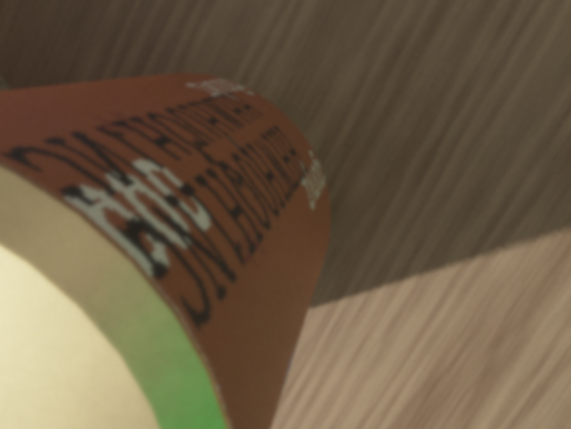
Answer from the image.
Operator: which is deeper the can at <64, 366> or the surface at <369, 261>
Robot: surface at <369, 261>
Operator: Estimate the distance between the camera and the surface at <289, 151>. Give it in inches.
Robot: 5.8
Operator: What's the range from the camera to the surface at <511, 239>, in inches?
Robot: 6.9
